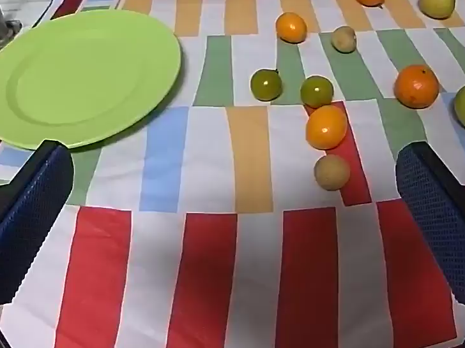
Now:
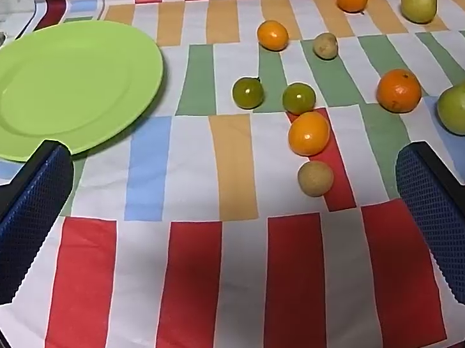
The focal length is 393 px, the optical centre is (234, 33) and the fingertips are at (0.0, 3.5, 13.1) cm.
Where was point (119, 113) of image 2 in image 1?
[135, 103]
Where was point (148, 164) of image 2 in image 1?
[164, 155]
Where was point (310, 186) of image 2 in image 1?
[327, 179]
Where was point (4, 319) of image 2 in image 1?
[8, 315]
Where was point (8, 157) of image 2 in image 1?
[22, 145]
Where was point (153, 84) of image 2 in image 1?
[170, 74]
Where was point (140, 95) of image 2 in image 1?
[157, 86]
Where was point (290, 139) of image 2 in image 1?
[307, 132]
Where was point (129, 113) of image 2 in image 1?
[145, 103]
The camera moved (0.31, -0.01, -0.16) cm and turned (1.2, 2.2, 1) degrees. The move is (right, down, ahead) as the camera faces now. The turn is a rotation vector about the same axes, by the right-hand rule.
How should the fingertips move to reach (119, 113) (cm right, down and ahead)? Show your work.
Match in image 1: (135, 103)
Lens distortion: small
Corrected for the turn = (135, 103) rotated by (-1.2, -2.2, -1) degrees = (120, 114)
Parallax in x = 120 - 119 = 1 px, too small to triangulate
Depth ~ 32.9 cm
Right of the camera ~ -10.0 cm
Down from the camera ~ 7.0 cm
Offset = (right, down, depth) - fingertips = (-10.0, 7.0, 32.9) - (0.0, 3.5, 13.1) = (-10.0, 3.5, 19.8) cm
If I closed now, would that point be between the fingertips? no
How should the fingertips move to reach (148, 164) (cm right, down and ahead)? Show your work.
Match in image 1: (164, 155)
Lens distortion: small
Corrected for the turn = (164, 155) rotated by (-1.2, -2.2, -1) degrees = (150, 166)
Parallax in x = 150 - 148 = 2 px, too small to triangulate
Depth ~ 29.7 cm
Right of the camera ~ -6.9 cm
Down from the camera ~ 10.5 cm
Offset = (right, down, depth) - fingertips = (-6.9, 10.5, 29.7) - (0.0, 3.5, 13.1) = (-6.9, 7.0, 16.6) cm
If I closed now, would that point be between the fingertips? no
